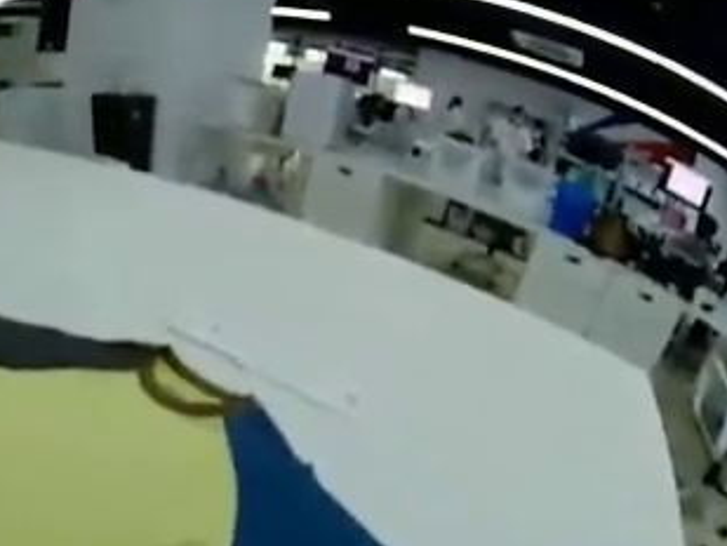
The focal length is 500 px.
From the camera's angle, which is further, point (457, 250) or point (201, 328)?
point (457, 250)

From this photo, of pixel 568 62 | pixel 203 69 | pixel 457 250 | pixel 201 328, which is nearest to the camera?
pixel 201 328

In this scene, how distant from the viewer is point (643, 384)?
0.889 metres

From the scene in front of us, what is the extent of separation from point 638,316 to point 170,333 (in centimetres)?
214.3

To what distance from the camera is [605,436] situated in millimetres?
659

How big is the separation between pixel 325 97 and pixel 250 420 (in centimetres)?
230.1

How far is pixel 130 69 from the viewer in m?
2.739

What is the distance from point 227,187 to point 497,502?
2994mm

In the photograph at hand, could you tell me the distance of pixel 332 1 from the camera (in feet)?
20.964

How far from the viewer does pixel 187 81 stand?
9.219 feet

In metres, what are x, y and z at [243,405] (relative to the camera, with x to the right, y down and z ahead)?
(-0.120, 0.135, 0.483)

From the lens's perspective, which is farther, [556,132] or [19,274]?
[556,132]

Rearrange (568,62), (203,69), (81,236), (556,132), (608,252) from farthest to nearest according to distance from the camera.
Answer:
(556,132) → (568,62) → (203,69) → (608,252) → (81,236)

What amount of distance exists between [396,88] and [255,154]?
429.3 cm

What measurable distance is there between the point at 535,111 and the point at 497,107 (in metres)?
0.553

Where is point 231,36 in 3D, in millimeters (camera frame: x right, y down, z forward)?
(-775, -1628, 3030)

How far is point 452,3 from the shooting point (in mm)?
5610

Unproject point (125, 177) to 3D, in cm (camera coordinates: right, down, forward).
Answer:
(-63.6, -28.5, 125.5)

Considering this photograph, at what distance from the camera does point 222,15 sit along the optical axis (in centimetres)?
288.5

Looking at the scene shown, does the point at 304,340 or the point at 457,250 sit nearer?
the point at 304,340

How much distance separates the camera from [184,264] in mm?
791

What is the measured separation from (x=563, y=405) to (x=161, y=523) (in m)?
0.602

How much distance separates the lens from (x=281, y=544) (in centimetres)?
34.0
